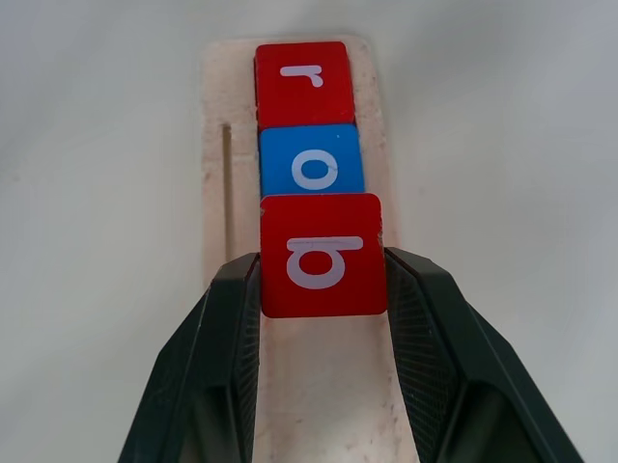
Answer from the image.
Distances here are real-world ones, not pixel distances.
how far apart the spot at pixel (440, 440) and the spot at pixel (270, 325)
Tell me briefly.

~6.0cm

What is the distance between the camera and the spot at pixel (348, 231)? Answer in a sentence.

Its depth is about 9.8cm.

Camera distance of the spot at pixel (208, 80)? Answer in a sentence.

The camera is 13.9cm from the spot at pixel (208, 80).

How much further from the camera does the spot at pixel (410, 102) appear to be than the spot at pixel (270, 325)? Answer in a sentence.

The spot at pixel (410, 102) is 2.4cm farther back.

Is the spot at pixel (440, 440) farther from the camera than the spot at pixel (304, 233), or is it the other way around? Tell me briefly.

The spot at pixel (304, 233).

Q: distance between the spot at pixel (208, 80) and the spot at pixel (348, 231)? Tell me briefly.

About 8.3cm, straight-line.

